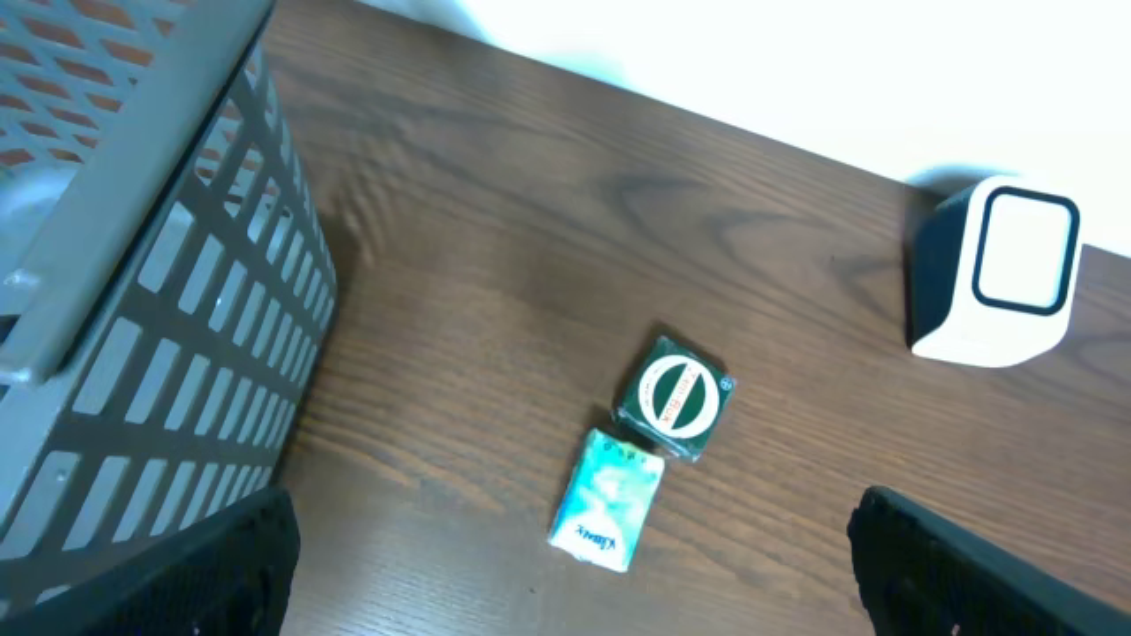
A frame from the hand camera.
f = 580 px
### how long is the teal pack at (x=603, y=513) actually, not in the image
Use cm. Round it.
Around 8 cm.

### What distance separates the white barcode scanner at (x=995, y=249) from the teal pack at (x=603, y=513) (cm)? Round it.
Around 32 cm.

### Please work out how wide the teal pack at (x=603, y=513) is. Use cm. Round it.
Around 5 cm.

